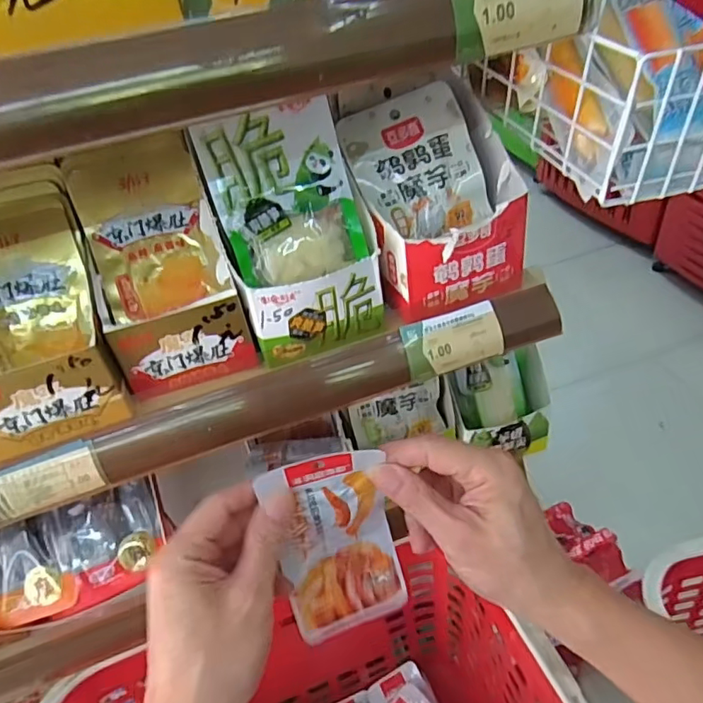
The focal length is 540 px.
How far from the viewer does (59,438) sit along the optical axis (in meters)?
0.332

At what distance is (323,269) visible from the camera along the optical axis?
355 mm

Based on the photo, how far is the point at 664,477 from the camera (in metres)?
1.921

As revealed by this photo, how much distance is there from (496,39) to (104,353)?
27.2 centimetres

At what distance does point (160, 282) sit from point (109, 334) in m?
0.054

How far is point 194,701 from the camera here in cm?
25.9

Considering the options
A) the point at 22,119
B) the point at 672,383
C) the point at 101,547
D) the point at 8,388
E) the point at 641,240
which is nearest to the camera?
the point at 22,119

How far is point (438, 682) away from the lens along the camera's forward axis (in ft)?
2.160

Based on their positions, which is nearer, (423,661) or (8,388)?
(8,388)

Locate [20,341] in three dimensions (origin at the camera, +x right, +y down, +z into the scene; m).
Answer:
(-0.209, -0.006, 0.342)

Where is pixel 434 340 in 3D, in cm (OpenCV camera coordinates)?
(5.8, -0.8, 37.6)

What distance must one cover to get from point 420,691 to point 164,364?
1.684 feet

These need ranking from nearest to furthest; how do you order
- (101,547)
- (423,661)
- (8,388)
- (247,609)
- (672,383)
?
(247,609), (8,388), (101,547), (423,661), (672,383)

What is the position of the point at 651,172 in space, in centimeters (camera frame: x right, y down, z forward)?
(17.4, -10.3, 31.4)

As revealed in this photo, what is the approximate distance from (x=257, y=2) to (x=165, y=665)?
1.033 feet

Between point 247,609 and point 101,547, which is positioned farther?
point 101,547

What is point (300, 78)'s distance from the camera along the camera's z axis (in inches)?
9.76

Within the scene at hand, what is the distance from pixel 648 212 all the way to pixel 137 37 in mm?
2235

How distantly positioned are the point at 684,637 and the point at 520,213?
0.269 metres

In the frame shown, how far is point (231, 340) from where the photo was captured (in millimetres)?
349

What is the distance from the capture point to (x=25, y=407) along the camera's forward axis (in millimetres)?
314

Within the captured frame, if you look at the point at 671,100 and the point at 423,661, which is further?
the point at 423,661

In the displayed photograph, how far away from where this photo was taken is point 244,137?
0.332m
